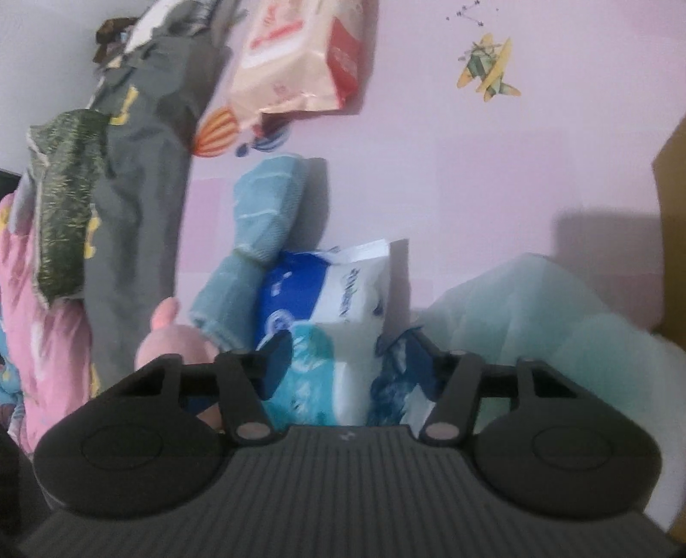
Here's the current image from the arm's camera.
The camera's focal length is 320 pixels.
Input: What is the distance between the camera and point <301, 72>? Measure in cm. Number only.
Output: 22.0
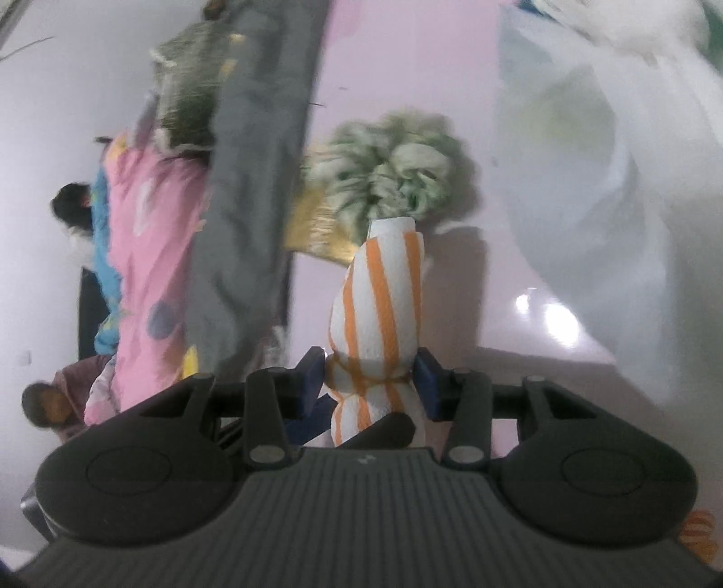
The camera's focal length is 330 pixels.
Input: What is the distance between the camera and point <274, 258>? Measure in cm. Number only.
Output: 29.1
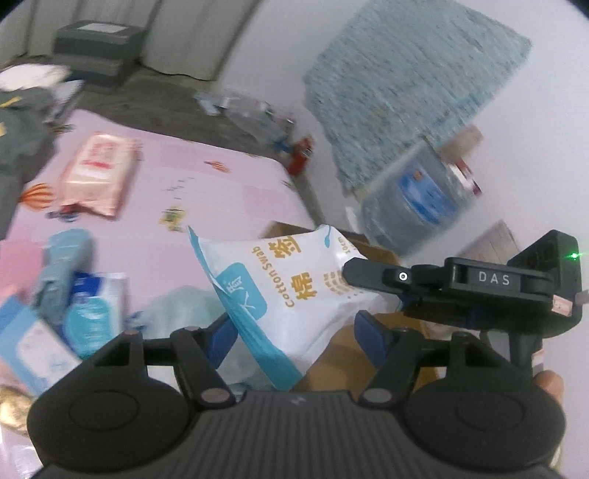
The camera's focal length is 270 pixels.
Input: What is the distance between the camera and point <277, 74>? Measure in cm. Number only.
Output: 180.3
